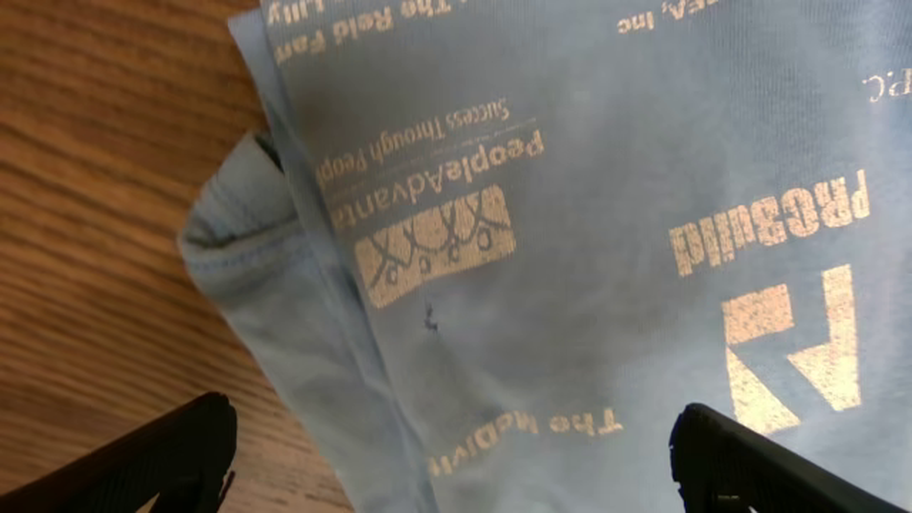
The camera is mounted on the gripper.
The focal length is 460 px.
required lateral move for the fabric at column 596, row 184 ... right
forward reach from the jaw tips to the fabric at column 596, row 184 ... 47 mm
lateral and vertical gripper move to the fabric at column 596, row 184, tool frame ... 37 mm right and 36 mm up
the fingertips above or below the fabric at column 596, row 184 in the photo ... below
